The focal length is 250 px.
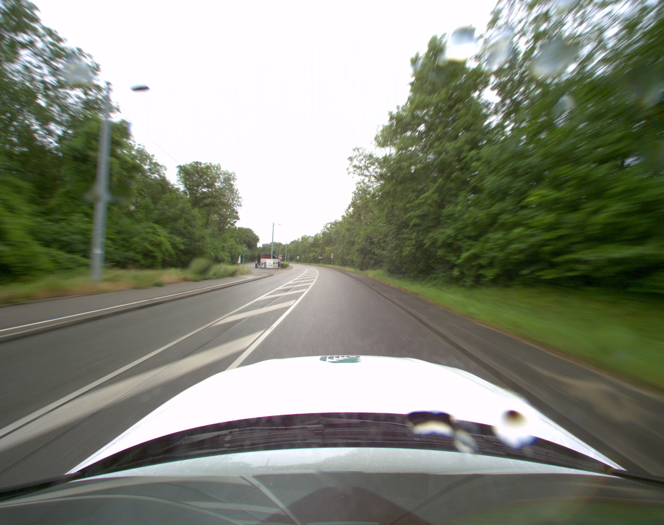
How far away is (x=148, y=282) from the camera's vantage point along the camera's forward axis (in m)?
13.0

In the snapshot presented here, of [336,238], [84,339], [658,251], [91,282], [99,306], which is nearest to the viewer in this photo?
[84,339]

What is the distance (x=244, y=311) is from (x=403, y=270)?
15.3 m

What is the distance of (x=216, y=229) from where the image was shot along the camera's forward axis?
53.9 meters

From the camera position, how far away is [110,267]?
12.4m

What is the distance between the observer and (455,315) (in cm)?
660

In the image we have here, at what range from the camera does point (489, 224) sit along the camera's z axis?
11.6m

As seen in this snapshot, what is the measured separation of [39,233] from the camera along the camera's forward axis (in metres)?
13.0

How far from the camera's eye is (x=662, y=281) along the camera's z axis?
519 centimetres

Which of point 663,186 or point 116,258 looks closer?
point 663,186

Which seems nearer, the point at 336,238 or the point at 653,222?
the point at 653,222

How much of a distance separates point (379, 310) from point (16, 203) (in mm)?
16953

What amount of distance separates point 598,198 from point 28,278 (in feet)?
65.8

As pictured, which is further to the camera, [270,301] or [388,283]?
[388,283]

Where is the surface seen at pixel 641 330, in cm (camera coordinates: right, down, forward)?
(595, 133, 484)

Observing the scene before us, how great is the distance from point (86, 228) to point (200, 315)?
13066 mm

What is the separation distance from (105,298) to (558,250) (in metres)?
16.0

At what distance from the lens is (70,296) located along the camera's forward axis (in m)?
8.99

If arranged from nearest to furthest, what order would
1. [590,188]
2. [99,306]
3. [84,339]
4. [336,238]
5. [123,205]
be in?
[84,339], [590,188], [99,306], [123,205], [336,238]

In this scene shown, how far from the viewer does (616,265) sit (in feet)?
18.9

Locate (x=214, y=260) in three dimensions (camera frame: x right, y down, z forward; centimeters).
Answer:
(-1867, -12, 3792)

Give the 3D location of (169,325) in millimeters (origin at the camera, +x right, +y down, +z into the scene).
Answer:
(-4185, 1582, 6210)

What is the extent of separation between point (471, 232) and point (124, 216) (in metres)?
23.0
